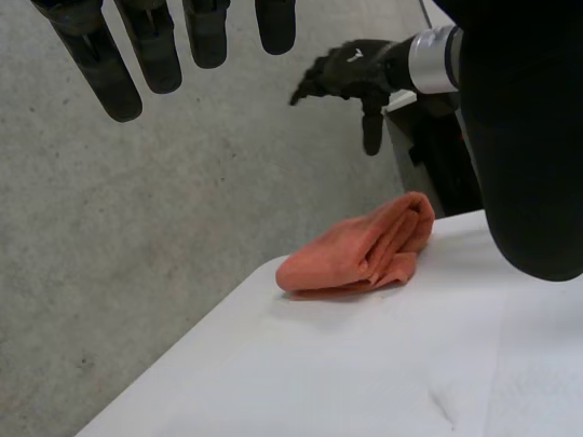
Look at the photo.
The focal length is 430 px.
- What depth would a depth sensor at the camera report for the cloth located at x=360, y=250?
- 547 mm
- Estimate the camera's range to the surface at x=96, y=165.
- 701 mm
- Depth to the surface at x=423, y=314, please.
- 474 mm
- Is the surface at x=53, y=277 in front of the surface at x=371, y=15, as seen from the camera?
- yes
